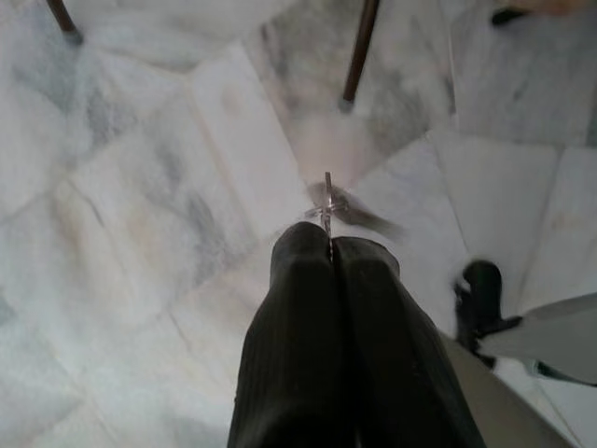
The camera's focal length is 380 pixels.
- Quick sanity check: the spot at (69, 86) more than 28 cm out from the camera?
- yes
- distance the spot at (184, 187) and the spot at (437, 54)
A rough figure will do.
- 49 cm
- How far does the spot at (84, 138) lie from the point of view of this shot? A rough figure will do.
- 64 cm
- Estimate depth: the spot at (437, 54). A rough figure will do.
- 66 cm
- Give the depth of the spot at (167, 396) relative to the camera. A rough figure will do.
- 64 cm
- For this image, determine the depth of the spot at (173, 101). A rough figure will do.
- 64 cm
